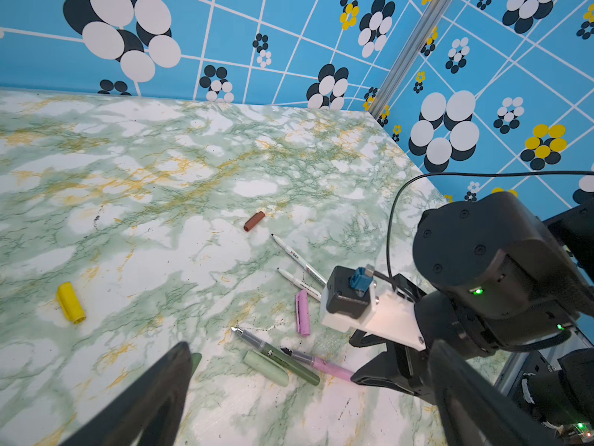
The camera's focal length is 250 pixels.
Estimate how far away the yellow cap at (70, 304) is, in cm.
25.0
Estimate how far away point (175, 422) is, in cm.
8.6
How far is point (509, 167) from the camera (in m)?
0.66
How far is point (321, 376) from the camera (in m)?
0.32
